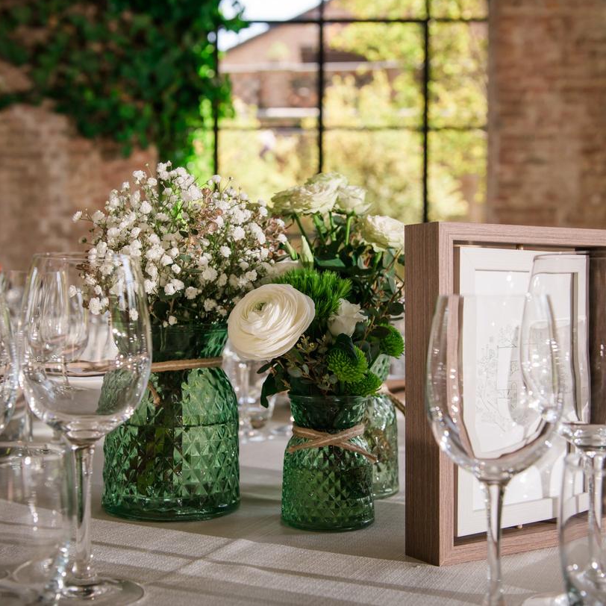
Q1. how long the flower bouquet at x=186, y=339 is? Use a full sentence.
A1. Physically, the flower bouquet at x=186, y=339 is about 23.1 centimeters in length.

Q2. What's the distance from my viewpoint to the textured green vase at x=177, y=438? Use a full sentence.
A2. From the look of it, the textured green vase at x=177, y=438 is 89.8 centimeters from the camera.

Q3. Need the textured green vase at x=177, y=438's length. Use a full sentence.
A3. Lengthwise, the textured green vase at x=177, y=438 comes in at around 13.4 centimeters.

